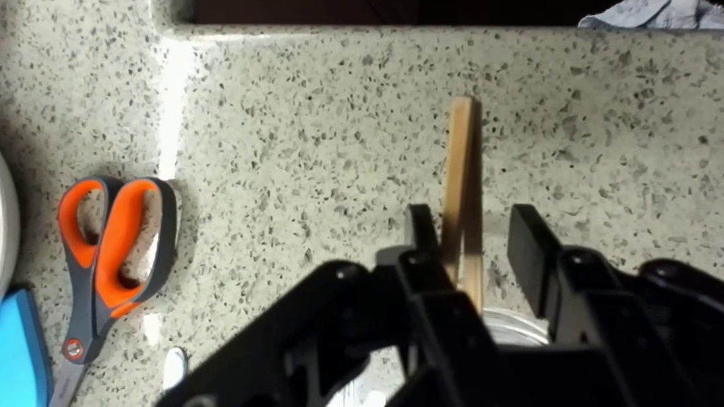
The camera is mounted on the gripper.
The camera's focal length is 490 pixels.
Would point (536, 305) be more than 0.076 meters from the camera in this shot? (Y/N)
Y
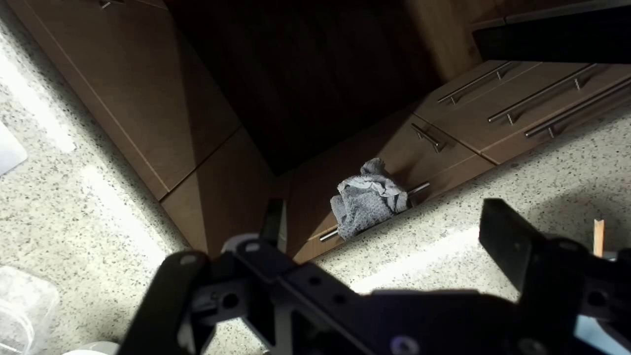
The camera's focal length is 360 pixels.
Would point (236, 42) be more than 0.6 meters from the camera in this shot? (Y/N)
Y
